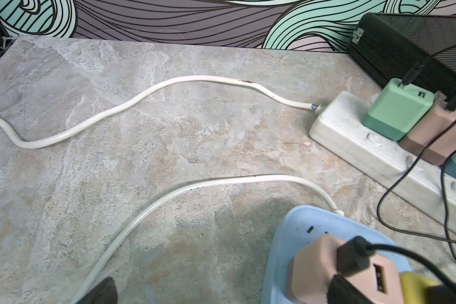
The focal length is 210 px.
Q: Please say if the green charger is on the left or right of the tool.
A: Right.
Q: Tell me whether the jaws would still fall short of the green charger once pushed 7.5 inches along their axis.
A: No.
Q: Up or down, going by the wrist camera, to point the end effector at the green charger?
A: Up.
